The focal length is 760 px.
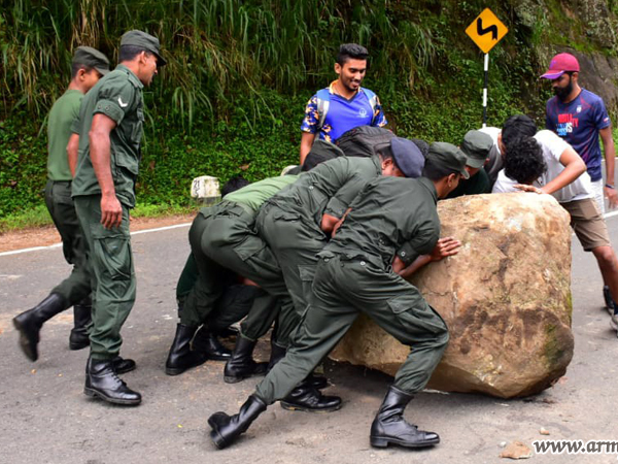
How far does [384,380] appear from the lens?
437 cm

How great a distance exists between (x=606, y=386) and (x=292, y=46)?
9150mm

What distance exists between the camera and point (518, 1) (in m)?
17.9

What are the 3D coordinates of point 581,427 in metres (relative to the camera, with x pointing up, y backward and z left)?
(-0.96, -3.72, -1.33)

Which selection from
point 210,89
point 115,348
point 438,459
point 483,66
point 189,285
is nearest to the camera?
point 438,459

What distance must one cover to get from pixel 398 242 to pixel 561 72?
104 inches

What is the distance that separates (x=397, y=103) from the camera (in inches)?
569

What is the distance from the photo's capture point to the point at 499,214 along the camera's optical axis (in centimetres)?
402

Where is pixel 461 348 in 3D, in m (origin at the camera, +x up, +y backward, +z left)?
(-0.59, -3.87, -0.78)

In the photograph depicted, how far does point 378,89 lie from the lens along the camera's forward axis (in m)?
14.1

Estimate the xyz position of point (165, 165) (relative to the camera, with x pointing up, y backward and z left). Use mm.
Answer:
(968, -11009, 2093)

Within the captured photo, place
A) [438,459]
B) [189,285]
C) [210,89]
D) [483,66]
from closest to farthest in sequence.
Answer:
1. [438,459]
2. [189,285]
3. [210,89]
4. [483,66]

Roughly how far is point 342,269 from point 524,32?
1611 cm

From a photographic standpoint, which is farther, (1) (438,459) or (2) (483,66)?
(2) (483,66)

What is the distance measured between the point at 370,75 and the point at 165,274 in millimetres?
8250

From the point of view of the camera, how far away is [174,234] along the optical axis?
28.4 feet

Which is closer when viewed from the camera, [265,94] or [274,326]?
[274,326]

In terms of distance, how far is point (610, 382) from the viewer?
4.32 m

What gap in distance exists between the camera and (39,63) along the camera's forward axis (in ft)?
32.6

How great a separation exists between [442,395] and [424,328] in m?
0.68

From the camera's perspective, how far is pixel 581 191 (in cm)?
513

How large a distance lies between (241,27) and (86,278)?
7619mm

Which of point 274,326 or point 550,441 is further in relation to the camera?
point 274,326
